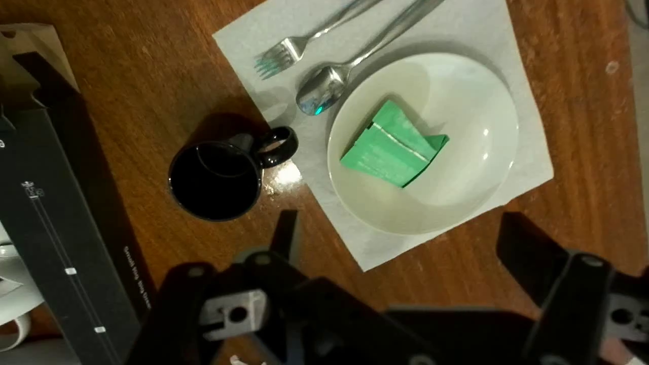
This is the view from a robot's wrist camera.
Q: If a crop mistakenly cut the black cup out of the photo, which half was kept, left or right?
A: Right
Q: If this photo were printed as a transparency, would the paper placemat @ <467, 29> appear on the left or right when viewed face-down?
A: Left
